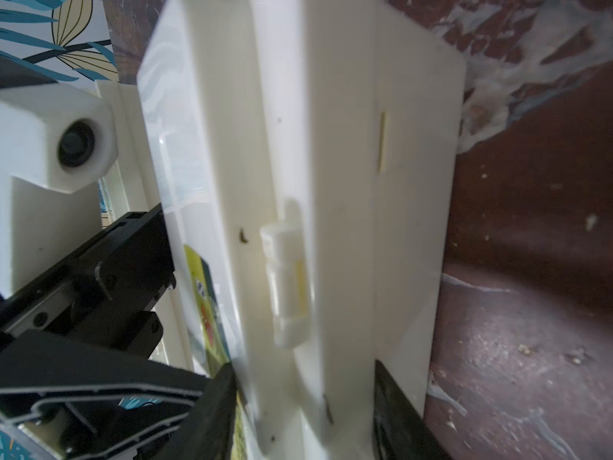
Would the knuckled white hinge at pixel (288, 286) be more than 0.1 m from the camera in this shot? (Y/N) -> N
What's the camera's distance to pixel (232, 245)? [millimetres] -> 63 mm
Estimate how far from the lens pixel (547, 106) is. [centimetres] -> 8.5 cm
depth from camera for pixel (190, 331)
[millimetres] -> 125 mm
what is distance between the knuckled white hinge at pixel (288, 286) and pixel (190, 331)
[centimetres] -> 8.6 cm
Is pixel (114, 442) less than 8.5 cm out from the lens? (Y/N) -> N
